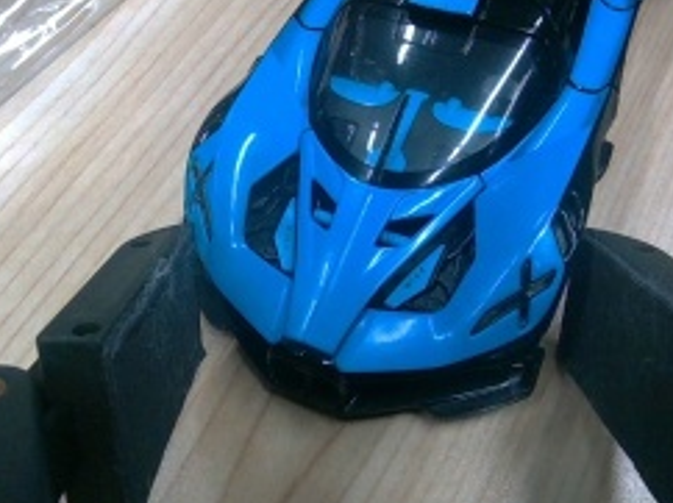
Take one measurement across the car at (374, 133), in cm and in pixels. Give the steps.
Real size ~ 5.9 cm
Opposite edges: (228, 95), (591, 190)
Size in pixels = sqrt((591 - 228)**2 + (190 - 95)**2) = 375 px
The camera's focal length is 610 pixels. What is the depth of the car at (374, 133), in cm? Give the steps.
Depth = focal length * real size / size in pixels = 610 * 5.9 / 375 = 9.6 cm
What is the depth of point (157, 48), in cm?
15.6
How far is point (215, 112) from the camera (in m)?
0.102
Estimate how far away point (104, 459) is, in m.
0.069
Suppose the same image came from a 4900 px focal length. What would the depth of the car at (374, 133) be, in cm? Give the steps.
Depth = focal length * real size / size in pixels = 4900 * 5.9 / 375 = 77.1 cm
